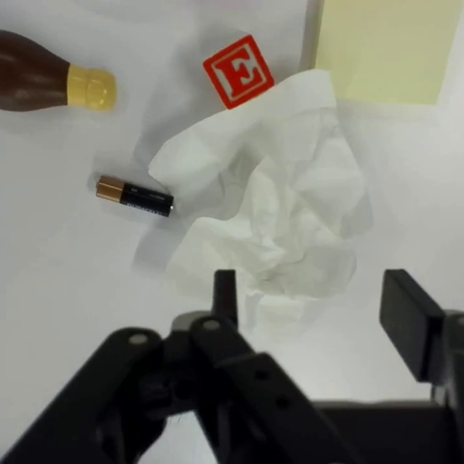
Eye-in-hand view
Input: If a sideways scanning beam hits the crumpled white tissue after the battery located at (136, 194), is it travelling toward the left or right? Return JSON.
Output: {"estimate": "right"}
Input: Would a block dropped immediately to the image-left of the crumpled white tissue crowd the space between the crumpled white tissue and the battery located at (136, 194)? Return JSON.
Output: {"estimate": "yes"}
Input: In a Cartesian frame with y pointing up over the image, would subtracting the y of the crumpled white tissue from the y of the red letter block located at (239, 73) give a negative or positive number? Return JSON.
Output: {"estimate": "positive"}
